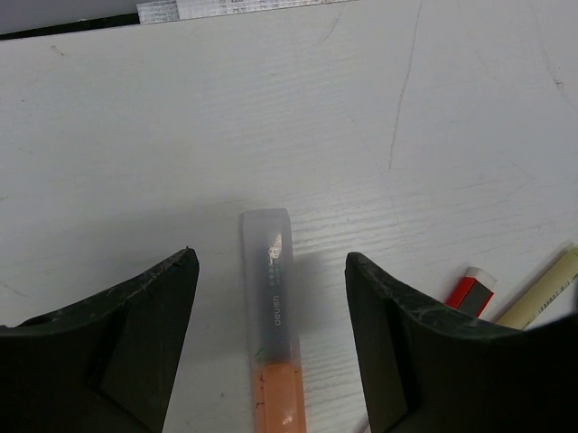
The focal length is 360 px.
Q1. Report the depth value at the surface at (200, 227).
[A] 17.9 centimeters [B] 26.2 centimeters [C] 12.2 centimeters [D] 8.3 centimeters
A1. A

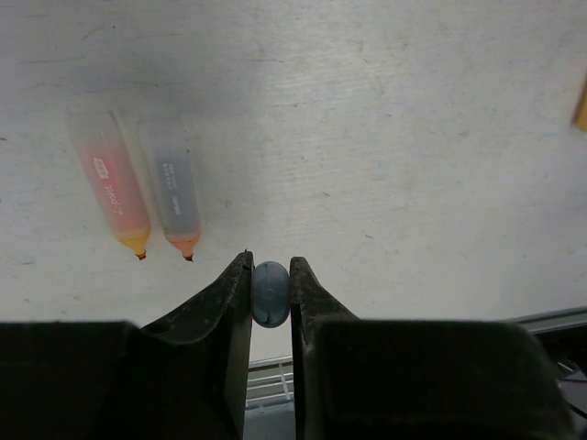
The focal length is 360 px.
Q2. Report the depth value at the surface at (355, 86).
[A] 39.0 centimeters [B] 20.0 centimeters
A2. B

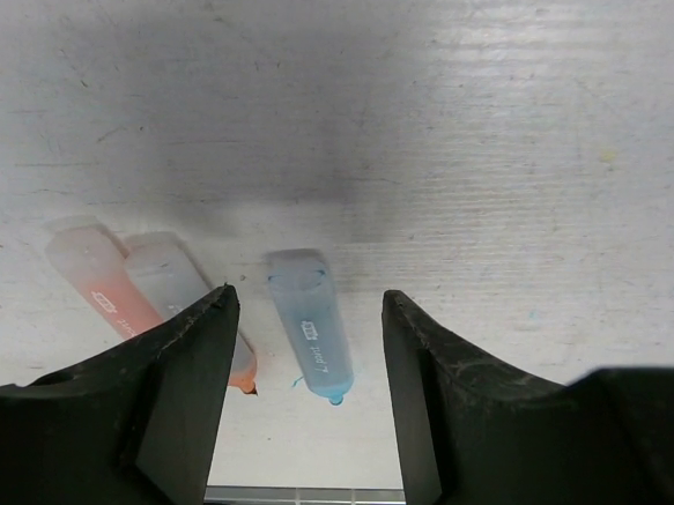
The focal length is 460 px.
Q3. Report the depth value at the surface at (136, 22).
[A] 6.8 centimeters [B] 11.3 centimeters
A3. B

